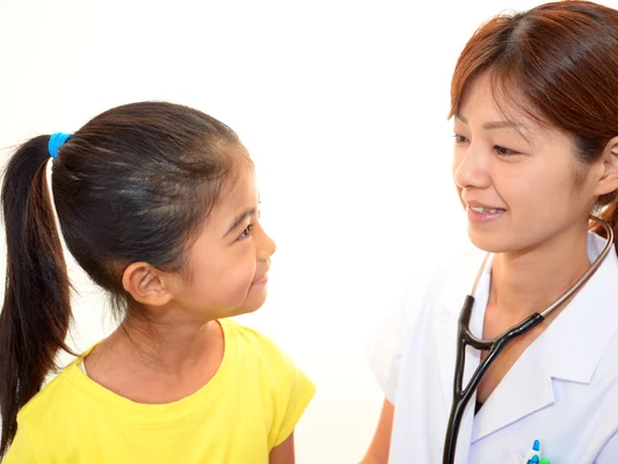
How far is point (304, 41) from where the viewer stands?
166cm

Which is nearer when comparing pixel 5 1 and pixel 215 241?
pixel 215 241

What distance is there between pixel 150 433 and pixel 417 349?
439mm

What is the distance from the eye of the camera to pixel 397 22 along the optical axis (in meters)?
1.64

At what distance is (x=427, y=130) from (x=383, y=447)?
676 millimetres

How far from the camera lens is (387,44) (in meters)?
1.65

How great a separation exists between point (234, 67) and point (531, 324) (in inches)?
34.7

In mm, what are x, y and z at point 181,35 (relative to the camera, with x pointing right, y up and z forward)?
(-264, 407, 1672)

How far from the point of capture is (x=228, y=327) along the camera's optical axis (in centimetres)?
116

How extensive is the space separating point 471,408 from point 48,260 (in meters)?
0.59

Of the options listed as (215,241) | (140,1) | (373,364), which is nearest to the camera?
(215,241)

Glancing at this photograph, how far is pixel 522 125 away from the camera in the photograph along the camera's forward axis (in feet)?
3.29

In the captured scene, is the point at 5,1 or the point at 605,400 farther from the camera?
the point at 5,1

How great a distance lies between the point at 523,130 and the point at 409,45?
2.26 ft

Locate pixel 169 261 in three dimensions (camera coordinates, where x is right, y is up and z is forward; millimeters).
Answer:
(-167, -36, 972)

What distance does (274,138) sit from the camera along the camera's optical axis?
170cm

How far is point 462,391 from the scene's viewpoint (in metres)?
1.09

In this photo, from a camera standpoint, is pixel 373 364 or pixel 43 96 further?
pixel 43 96

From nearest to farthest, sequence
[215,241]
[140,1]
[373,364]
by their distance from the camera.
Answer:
[215,241], [373,364], [140,1]

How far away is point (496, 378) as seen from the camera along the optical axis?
1.16 m

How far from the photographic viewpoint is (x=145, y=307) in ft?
3.39

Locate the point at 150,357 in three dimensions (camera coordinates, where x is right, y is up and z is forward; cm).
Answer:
(-21, -16, 105)

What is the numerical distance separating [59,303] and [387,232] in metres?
0.84
